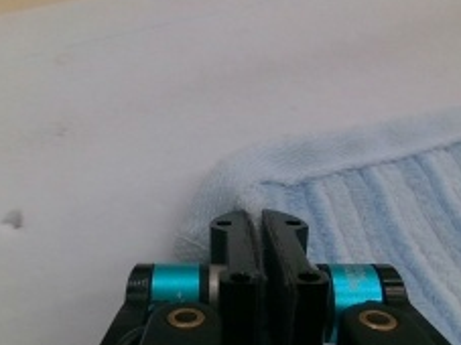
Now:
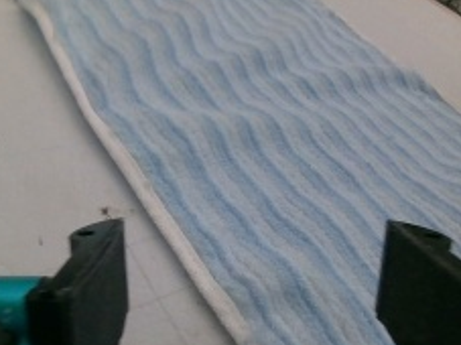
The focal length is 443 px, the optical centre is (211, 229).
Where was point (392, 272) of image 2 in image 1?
on the gripper
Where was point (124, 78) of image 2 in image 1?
out of view
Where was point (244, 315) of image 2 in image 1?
out of view
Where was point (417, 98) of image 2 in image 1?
out of view
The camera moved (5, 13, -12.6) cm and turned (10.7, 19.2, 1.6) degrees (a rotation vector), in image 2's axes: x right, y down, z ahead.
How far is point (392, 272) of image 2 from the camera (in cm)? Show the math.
Match in image 1: it moves with the camera, so can't triangulate
Depth by eye ≈ 10.2 cm
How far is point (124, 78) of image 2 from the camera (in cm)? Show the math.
Match in image 1: out of view, so can't triangulate
Depth by eye ≈ 23.2 cm
